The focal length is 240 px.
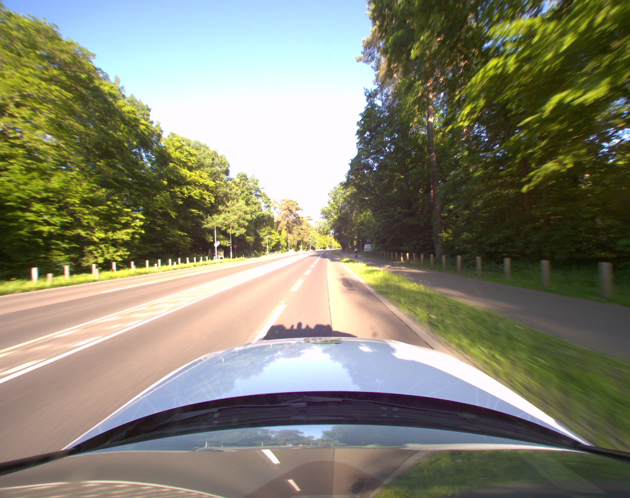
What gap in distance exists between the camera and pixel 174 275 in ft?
49.1

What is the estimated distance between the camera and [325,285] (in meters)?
9.77

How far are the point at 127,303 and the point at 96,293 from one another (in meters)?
2.98

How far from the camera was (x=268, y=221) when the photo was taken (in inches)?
2821

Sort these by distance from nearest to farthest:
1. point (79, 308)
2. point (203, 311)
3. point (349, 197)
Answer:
1. point (203, 311)
2. point (79, 308)
3. point (349, 197)

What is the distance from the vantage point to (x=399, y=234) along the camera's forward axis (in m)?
27.2

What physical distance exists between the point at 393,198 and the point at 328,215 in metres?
55.7

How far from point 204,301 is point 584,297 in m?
10.5

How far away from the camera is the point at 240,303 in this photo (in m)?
6.67

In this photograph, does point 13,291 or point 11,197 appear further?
point 11,197

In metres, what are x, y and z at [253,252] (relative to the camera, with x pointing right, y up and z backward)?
(-16.49, -1.18, -58.95)

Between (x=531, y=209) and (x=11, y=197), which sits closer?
(x=531, y=209)

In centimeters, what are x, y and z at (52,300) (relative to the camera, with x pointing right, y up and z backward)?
(-846, -166, -746)

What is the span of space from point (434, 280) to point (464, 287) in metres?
1.77

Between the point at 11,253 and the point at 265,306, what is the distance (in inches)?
727

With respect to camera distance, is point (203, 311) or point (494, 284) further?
point (494, 284)

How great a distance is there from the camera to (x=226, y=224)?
34667mm

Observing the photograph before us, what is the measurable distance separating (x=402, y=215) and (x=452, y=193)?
7556 mm

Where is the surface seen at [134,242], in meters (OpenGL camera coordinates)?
(-17.29, 0.50, -22.00)

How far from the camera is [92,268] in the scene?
15.9 meters

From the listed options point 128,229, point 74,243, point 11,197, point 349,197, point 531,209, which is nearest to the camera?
point 531,209

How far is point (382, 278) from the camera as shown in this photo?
35.5 ft

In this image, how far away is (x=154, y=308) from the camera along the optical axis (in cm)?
633
